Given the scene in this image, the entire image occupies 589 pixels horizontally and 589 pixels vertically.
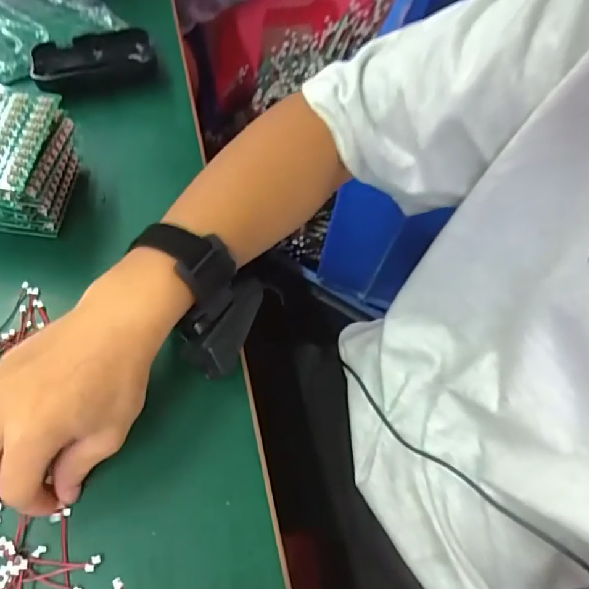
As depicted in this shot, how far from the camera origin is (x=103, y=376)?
0.23 metres

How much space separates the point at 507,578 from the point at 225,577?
0.730 feet

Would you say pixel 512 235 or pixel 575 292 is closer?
pixel 575 292

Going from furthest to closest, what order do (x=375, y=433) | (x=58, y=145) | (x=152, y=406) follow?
(x=375, y=433), (x=58, y=145), (x=152, y=406)

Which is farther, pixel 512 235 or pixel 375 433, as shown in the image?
pixel 375 433

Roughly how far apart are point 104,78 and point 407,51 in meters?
0.28

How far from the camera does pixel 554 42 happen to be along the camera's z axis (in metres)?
0.27

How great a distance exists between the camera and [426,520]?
0.42 m

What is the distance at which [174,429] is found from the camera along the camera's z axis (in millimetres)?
299

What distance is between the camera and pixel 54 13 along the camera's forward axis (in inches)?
18.16

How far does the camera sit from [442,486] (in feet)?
1.35

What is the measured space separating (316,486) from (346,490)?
0.099ft

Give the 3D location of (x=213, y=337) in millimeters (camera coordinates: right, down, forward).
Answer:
(-52, 27, 296)

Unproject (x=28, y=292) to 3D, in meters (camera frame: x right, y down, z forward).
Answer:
(-0.195, -0.002, 0.330)

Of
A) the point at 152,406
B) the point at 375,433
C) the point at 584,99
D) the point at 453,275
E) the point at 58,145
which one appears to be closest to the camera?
the point at 584,99

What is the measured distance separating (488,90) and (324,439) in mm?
347

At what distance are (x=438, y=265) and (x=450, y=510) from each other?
0.642ft

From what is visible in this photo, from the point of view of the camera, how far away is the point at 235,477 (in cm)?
29.4

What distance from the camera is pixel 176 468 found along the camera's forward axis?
0.29 meters

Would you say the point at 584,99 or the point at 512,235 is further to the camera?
the point at 512,235

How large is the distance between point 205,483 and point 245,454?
31 millimetres

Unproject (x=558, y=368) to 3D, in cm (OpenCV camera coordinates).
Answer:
(14.8, 4.6, 32.2)

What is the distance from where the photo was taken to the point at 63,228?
35.9cm
